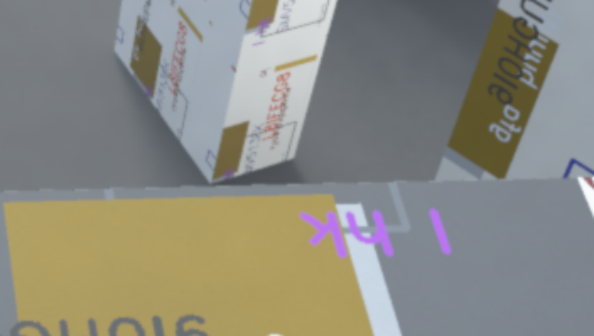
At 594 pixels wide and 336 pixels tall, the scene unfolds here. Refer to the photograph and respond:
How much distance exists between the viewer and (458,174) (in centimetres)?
46.3

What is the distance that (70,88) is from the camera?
67.2 cm

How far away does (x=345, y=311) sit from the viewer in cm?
24.2

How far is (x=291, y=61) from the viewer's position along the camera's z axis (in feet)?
2.042

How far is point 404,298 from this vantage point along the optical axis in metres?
0.245

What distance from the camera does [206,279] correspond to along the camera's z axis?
0.790 feet

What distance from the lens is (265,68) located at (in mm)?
617

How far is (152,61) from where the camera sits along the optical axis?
664 mm
